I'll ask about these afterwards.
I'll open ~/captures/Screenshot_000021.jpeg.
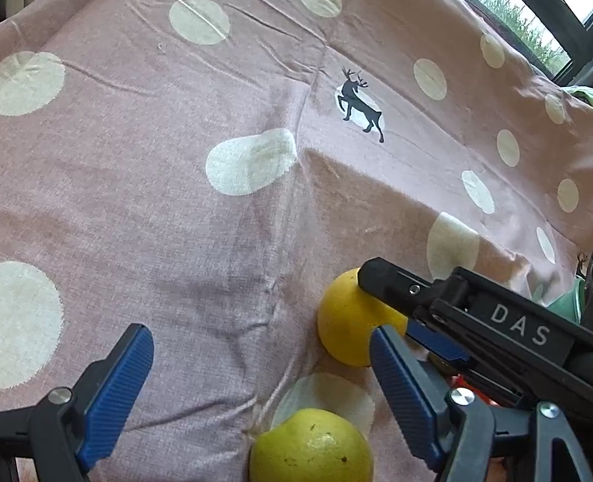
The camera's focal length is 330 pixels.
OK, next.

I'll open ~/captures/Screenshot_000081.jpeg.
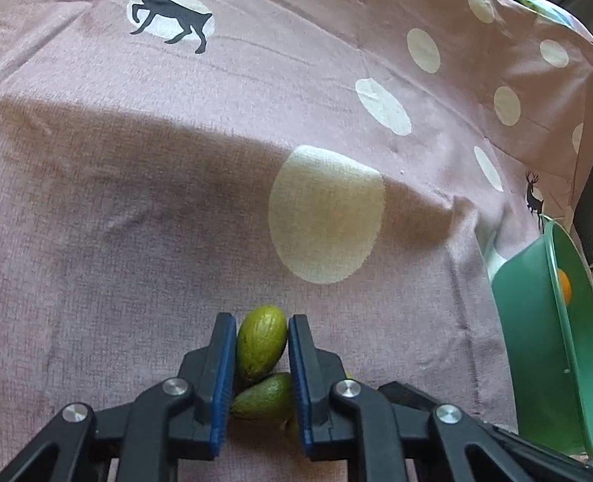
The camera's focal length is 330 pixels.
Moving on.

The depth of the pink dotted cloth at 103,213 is 0.102 m.
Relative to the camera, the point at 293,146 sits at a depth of 0.144 m.
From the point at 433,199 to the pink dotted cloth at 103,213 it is 0.176 m.
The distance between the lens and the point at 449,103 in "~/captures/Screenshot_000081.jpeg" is 0.387 m.
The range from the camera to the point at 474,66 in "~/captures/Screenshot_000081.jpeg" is 0.417 m.
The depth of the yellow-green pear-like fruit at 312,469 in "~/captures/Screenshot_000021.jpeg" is 0.103 m.
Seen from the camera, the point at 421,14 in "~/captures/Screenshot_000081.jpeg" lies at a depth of 0.365 m.
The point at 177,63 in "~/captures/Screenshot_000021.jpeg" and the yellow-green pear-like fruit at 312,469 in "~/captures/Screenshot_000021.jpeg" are 0.304 m apart.
